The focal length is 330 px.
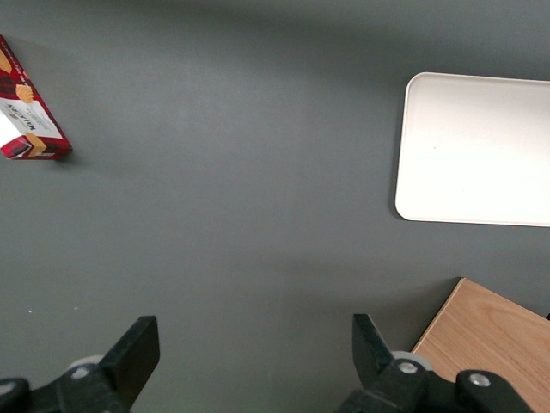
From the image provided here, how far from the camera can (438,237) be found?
0.638 meters

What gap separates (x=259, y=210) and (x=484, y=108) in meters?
0.452

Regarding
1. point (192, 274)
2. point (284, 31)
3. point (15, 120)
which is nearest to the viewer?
point (15, 120)

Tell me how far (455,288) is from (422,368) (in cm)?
63.0

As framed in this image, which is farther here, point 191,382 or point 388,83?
point 191,382

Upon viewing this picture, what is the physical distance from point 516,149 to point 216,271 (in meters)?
0.607

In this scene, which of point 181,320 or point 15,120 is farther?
point 181,320

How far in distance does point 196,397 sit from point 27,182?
1.686ft

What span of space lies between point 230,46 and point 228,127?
0.449 feet

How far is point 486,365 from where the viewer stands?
505mm

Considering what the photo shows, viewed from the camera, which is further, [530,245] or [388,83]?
[530,245]

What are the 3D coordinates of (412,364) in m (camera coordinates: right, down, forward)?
(0.042, 0.047, 0.103)

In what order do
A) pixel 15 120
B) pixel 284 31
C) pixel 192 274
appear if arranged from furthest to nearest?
1. pixel 192 274
2. pixel 284 31
3. pixel 15 120

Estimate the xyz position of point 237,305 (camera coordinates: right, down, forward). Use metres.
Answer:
(-0.076, 0.180, 0.639)

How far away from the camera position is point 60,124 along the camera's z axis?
578 millimetres

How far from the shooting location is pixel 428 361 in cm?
58.7

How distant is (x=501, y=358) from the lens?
491 millimetres

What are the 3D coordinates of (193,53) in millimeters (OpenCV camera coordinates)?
(-144, -271, 572)

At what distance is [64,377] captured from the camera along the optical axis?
0.100 metres

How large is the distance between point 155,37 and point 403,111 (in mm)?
452

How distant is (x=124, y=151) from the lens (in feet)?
1.934

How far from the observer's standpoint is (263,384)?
665 millimetres

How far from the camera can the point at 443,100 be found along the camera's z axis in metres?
0.600
